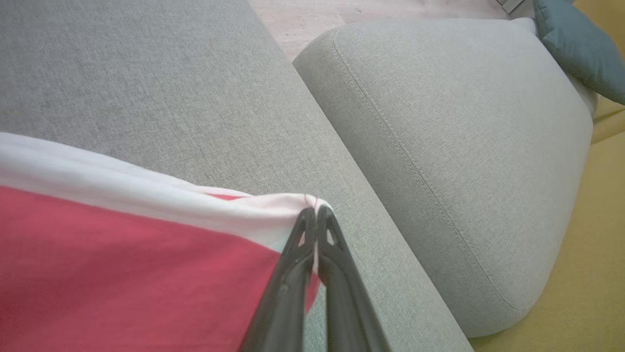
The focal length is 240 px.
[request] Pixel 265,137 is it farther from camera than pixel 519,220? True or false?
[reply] false
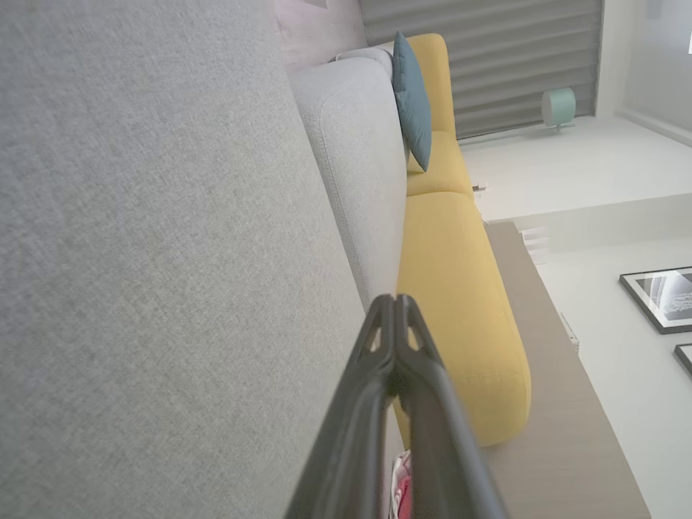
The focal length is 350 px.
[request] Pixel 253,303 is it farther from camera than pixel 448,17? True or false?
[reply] false
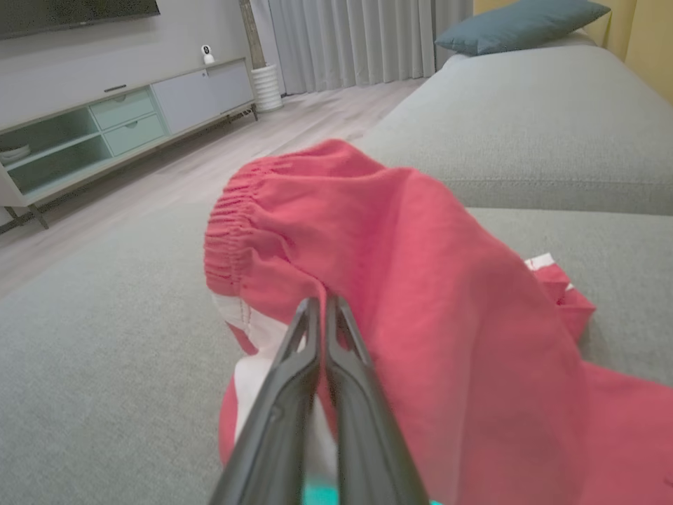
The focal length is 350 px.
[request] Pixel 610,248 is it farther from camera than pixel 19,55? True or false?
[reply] false
